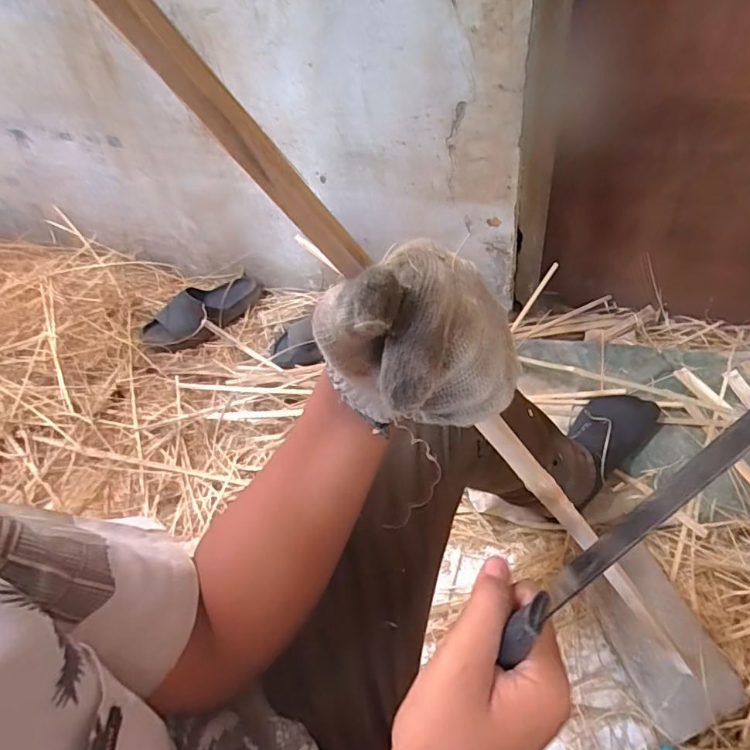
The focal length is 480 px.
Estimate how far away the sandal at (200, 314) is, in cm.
110.8
